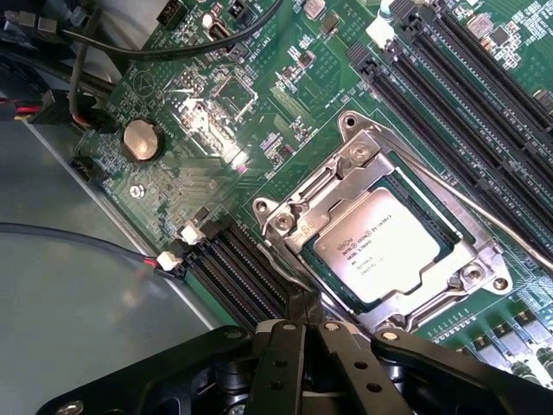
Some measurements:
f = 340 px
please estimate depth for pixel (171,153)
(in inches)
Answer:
6.8
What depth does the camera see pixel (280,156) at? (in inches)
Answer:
6.2
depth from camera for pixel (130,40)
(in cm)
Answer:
17.9
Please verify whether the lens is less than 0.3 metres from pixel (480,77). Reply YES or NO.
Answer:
YES
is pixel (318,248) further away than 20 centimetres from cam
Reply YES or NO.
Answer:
NO
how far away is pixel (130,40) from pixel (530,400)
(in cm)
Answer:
21.5
